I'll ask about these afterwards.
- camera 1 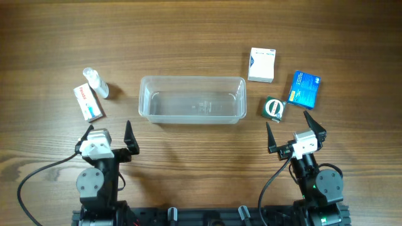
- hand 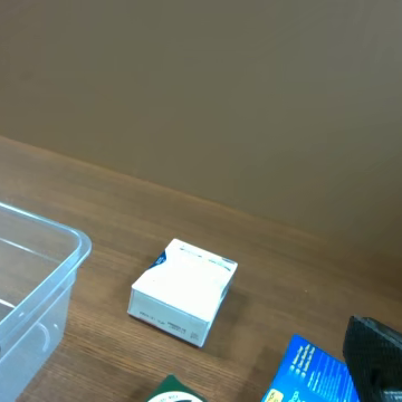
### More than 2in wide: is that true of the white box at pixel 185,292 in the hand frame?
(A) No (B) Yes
B

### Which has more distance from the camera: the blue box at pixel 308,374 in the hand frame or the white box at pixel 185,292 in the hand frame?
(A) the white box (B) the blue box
A

